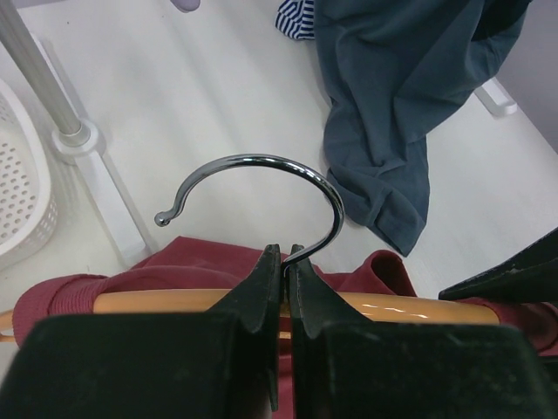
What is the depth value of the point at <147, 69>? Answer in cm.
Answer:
52
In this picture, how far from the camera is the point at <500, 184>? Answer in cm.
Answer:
55
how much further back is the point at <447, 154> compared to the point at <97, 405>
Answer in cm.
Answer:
53
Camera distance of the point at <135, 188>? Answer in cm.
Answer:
45
